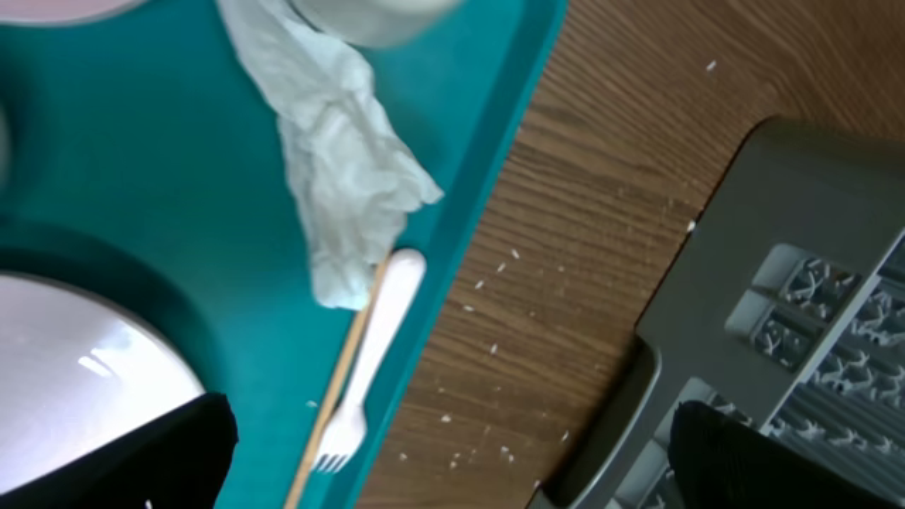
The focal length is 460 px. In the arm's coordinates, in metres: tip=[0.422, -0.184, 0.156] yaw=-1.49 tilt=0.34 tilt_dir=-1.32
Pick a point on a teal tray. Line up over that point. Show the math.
Teal tray: at (149, 209)
Going straight down, the gripper lands at: (355, 221)
Error right in the picture: about -0.089 m
Error up in the picture: about 0.005 m
Picture right, in the arm's axes = (cos(yaw), sin(yaw)) = (cos(-1.49), sin(-1.49)) = (0.081, -0.997)
Picture up, in the arm's axes = (-sin(yaw), cos(yaw)) = (0.997, 0.081)
Move = error right * picture right + error up * picture up = -0.089 * (0.081, -0.997) + 0.005 * (0.997, 0.081) = (-0.002, 0.089) m
Target = tip + move = (0.422, -0.184) + (-0.002, 0.089) = (0.420, -0.095) m
Distance to move = sqrt((-0.002)^2 + 0.089^2) = 0.089 m
Lined up already (within 0.02 m)? 0.089 >= 0.02, so no
